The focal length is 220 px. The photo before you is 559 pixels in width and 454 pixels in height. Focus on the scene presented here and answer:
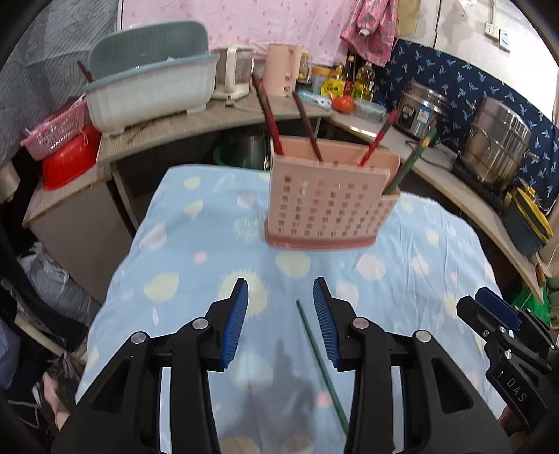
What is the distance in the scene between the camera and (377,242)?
1.141 ft

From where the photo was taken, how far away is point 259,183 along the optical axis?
391mm

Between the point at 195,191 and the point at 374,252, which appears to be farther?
the point at 195,191

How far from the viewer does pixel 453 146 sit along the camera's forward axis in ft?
2.748

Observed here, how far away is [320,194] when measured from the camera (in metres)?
0.252

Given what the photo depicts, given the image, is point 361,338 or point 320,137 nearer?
point 361,338

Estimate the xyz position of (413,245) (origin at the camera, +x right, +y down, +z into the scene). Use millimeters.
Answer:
(247, 34, 345)

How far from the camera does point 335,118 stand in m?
0.756

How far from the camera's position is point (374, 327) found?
0.071m

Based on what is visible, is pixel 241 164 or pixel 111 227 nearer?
pixel 111 227

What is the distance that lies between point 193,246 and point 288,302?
159 millimetres

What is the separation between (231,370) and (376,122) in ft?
3.354

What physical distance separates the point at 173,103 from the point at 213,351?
63.6cm

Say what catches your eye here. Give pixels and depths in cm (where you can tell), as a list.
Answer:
- pink perforated utensil holder (328, 202): 26.1 cm
- red bowl (66, 157)
- green chopstick (320, 363): 20.7 cm
- grey-blue dish rack (150, 87): 39.5 cm
- rice cooker (419, 108): 67.1 cm
- blue patterned cloth (196, 272): 26.5 cm

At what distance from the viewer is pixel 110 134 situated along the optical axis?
1.374 ft

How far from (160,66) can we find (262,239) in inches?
19.82

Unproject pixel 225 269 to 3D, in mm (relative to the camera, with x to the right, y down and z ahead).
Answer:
(-73, 56, 275)

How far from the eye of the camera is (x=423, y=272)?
1.016ft
